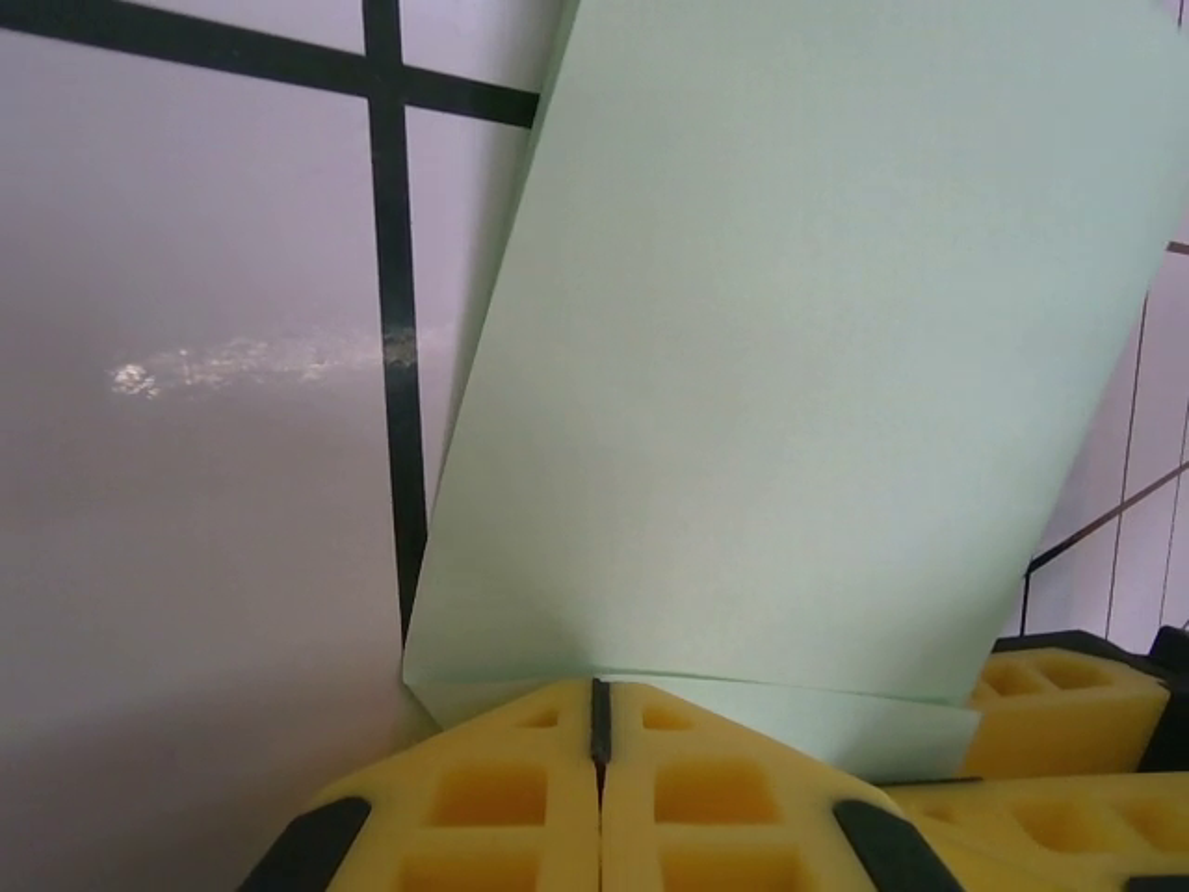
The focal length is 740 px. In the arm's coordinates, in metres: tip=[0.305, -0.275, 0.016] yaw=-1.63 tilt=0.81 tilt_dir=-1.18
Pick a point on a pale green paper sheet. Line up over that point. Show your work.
Pale green paper sheet: at (641, 521)
Going straight down, the gripper lands at: (564, 698)
Gap right in the picture ~ 0.008 m
Gap up in the picture ~ 0.024 m
Picture right, in the arm's axes = (cos(yaw), sin(yaw)) = (cos(-1.63), sin(-1.63)) = (-0.059, -0.998)
Picture up, in the arm's axes = (-sin(yaw), cos(yaw)) = (0.998, -0.059)
Move = gap right * picture right + gap up * picture up = 0.008 * (-0.059, -0.998) + 0.024 * (0.998, -0.059) = (0.023, -0.009) m
Goal = tip + move = (0.305, -0.275) + (0.023, -0.009) = (0.328, -0.284) m
Length of the move = sqrt(0.023**2 + (-0.009)**2) = 0.025 m
Already lined up (within 0.02 m)? 0.025 >= 0.02, so no
